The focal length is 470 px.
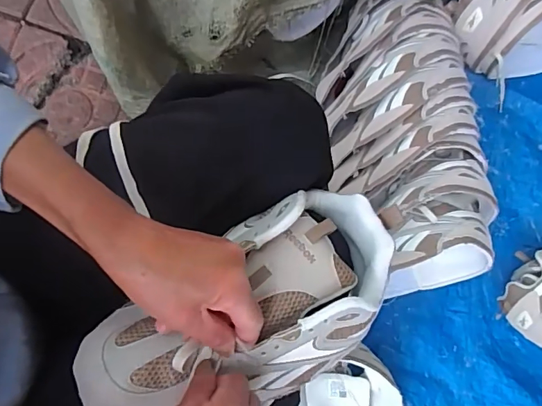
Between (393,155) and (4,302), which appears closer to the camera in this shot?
(4,302)

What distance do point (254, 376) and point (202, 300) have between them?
9.0 centimetres

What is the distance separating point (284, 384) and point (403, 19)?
0.553 m

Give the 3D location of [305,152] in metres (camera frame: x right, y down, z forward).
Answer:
(0.026, -0.038, 0.358)

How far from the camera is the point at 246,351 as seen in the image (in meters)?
0.312

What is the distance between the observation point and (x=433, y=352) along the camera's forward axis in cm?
66.9

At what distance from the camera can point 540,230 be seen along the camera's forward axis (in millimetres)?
733

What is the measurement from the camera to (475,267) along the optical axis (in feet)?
2.282

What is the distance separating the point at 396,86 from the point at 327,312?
0.444 meters

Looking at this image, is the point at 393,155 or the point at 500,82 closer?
the point at 393,155

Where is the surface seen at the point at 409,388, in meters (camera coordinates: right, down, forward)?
(0.199, 0.266, 0.659)

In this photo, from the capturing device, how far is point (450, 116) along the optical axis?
63.6 centimetres

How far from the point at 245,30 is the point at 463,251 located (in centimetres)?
45.8

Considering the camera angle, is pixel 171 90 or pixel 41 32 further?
pixel 41 32

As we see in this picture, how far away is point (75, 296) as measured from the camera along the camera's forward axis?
1.443ft

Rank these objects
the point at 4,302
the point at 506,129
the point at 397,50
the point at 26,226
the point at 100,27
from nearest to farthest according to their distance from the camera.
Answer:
the point at 4,302 → the point at 26,226 → the point at 100,27 → the point at 397,50 → the point at 506,129

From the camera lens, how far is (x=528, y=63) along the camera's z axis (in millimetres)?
823

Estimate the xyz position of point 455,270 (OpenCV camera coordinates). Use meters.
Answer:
(0.283, 0.104, 0.708)

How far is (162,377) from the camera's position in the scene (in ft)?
1.048

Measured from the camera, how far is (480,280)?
0.713m

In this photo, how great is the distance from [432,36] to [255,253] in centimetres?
48.9

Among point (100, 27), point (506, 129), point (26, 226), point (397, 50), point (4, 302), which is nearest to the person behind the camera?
point (4, 302)

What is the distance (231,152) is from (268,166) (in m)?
0.030
